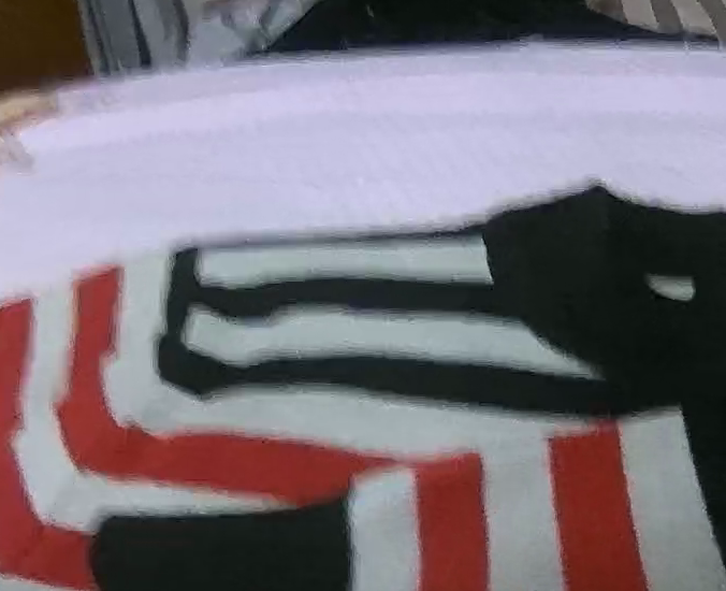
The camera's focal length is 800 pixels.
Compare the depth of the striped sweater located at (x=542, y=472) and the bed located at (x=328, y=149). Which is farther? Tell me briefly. the bed
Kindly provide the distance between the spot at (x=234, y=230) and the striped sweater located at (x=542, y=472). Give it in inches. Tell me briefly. About 7.5 inches, straight-line.
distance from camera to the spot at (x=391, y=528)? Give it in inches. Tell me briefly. Around 7.5 inches.
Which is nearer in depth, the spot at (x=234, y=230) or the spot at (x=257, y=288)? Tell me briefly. The spot at (x=257, y=288) is nearer.
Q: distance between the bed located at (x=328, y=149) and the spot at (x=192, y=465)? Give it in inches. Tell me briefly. I get 7.8 inches.
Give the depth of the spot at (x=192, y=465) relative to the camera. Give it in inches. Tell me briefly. It's about 9.1 inches away.
